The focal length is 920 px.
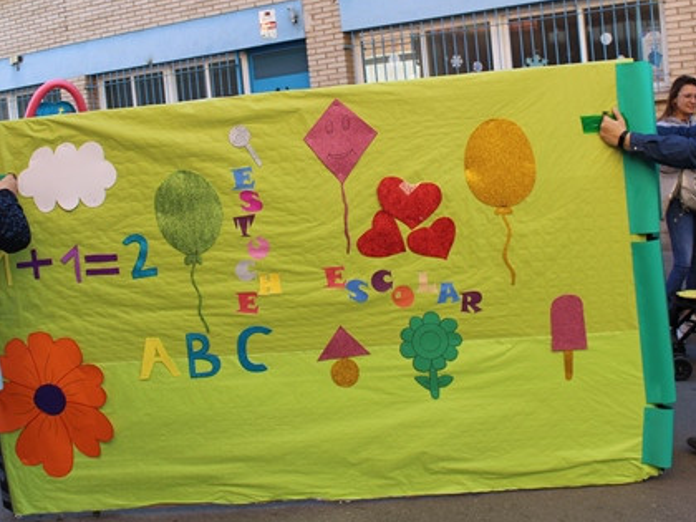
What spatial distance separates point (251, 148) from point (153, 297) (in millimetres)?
739

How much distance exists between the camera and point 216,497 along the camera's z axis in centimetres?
385

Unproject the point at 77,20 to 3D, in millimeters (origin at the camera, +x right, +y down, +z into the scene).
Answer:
(-4120, -3653, 13880)

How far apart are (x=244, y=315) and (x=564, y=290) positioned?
4.25 feet

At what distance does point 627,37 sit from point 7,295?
8266 millimetres

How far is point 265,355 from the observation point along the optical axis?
12.4 ft

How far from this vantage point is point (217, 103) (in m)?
3.70

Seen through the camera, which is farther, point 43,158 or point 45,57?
point 45,57

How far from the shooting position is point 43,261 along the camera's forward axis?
3.83m

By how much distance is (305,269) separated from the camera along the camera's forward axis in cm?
375

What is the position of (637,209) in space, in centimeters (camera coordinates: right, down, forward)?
(114, -20, 364)

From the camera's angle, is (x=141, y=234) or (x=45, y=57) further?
(x=45, y=57)

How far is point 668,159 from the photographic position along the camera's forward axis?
3545mm

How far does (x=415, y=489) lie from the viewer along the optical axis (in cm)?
377

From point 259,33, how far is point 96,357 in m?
9.06

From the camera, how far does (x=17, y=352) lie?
385cm

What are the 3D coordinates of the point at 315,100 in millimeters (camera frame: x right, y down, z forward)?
(-130, -645, 3675)

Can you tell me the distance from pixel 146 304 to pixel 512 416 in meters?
1.56

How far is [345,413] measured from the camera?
3762 millimetres

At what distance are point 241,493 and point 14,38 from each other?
503 inches

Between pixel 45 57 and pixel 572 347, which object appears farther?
pixel 45 57
